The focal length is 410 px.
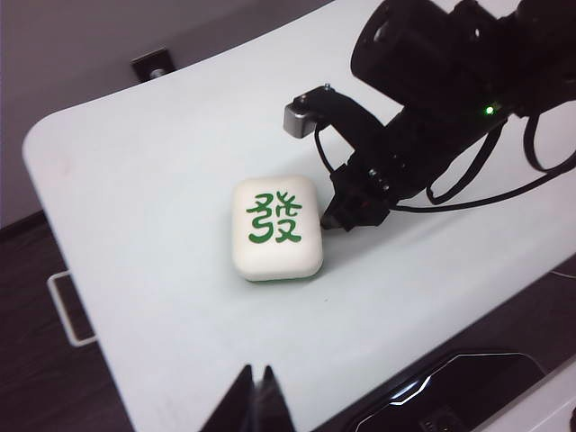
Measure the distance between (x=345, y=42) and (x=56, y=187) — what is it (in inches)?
15.83

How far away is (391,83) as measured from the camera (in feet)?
0.842

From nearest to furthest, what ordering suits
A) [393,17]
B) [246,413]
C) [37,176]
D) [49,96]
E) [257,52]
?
[246,413], [393,17], [37,176], [257,52], [49,96]

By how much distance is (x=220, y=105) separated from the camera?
1.680 feet

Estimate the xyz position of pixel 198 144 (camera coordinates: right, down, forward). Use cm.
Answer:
(-11.7, -8.7, 49.2)

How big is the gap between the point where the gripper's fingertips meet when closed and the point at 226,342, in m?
0.324

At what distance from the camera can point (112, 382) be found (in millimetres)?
1026

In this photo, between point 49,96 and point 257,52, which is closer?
point 257,52

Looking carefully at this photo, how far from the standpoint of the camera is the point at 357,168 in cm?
33.6

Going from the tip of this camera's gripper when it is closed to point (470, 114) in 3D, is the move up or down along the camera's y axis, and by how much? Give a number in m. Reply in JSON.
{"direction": "up", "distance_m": 0.104}

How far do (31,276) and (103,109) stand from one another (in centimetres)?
85.3

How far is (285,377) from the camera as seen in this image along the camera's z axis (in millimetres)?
388

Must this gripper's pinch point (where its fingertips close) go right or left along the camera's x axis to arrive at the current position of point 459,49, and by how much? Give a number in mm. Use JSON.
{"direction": "right", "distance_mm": 104}

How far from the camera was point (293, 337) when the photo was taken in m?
0.402

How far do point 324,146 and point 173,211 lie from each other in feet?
0.626

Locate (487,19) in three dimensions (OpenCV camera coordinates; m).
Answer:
(0.113, -0.117, 0.243)

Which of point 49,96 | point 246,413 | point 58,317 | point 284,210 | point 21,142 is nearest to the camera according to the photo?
point 246,413

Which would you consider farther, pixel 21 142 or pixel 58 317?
pixel 58 317

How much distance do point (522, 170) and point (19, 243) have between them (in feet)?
4.192

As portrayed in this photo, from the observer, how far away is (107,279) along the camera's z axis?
0.429 m

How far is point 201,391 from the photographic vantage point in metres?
0.386

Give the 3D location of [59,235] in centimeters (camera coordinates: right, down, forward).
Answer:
(-25.8, 2.0, 45.0)

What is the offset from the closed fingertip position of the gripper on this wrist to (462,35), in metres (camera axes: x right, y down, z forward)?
(0.106, -0.143, 0.144)

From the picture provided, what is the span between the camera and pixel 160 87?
1.719 ft

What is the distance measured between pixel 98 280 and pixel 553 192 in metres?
0.500

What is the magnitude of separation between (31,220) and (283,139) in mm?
1011

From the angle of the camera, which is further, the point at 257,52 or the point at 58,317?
the point at 58,317
